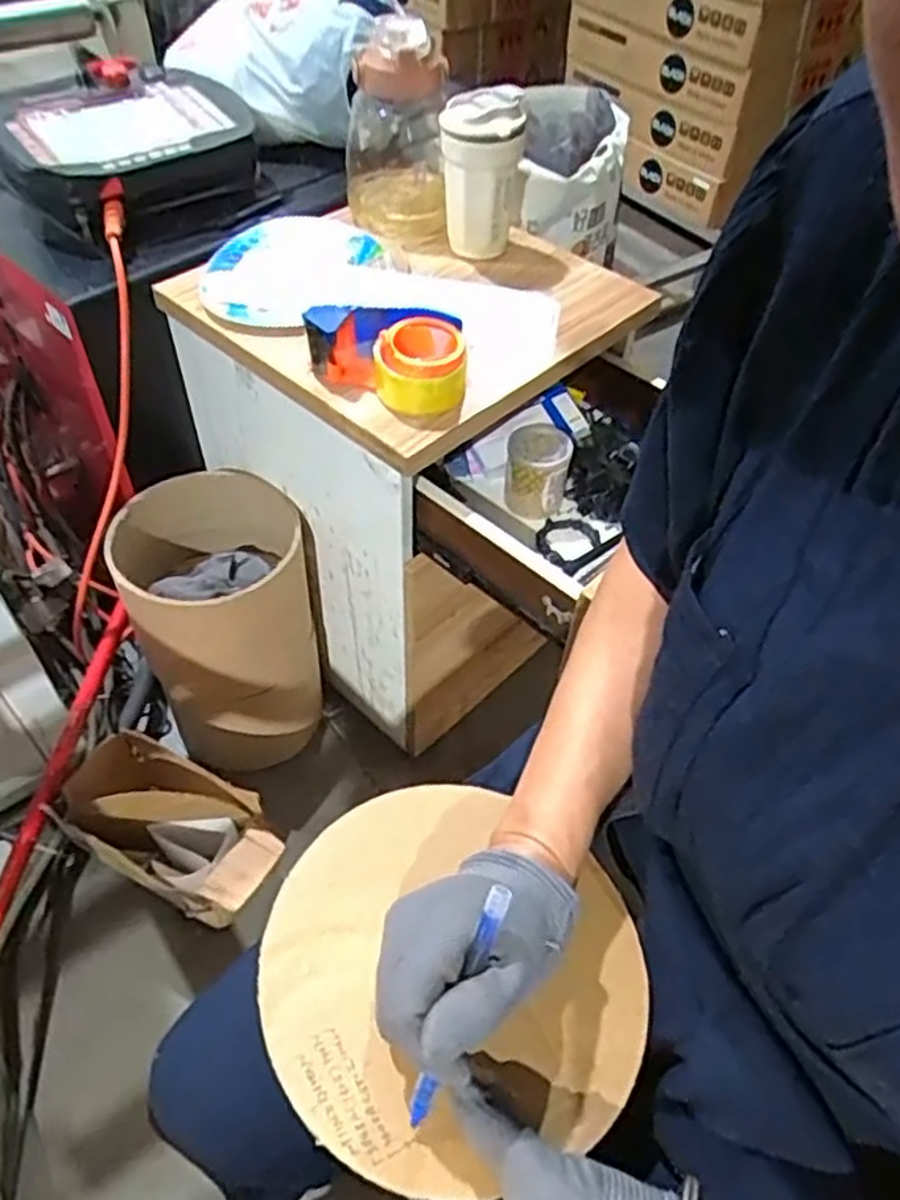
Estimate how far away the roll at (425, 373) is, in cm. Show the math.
Edge pixels: (419, 316), (419, 419)
Real size ~ 9.6 cm
Size in pixels = 419 - 316 = 103 px
Focal length ~ 810 px
Distance = focal length * real size / size in pixels = 810 * 9.6 / 103 = 75.5 cm
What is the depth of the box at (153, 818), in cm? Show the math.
Edge pixels: (77, 767), (263, 883)
Real size ~ 25.1 cm
Size in pixels = sqrt((263 - 77)**2 + (883 - 767)**2) = 219 px
Distance = focal length * real size / size in pixels = 810 * 25.1 / 219 = 92.8 cm
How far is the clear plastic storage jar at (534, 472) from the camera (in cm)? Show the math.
Edge pixels: (538, 423), (538, 521)
Real size ~ 10.5 cm
Size in pixels = 521 - 423 = 98 px
Distance = focal length * real size / size in pixels = 810 * 10.5 / 98 = 86.8 cm
